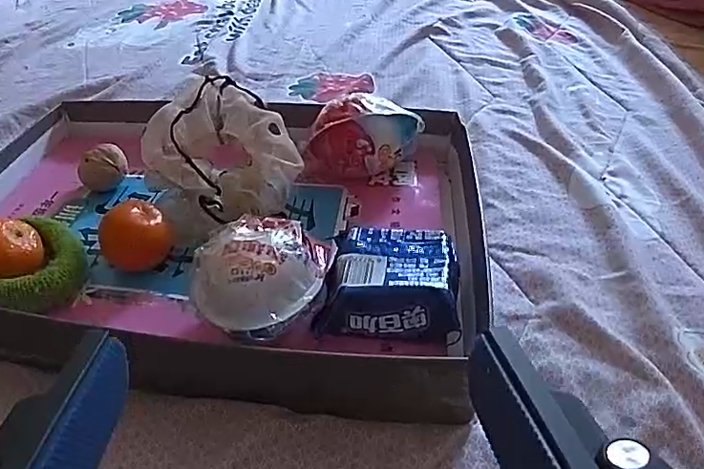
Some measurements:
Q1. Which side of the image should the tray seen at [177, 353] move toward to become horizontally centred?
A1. Right.

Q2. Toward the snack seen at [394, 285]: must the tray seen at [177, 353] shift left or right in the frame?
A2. Right.

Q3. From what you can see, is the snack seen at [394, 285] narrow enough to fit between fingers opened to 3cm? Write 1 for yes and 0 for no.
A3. 0

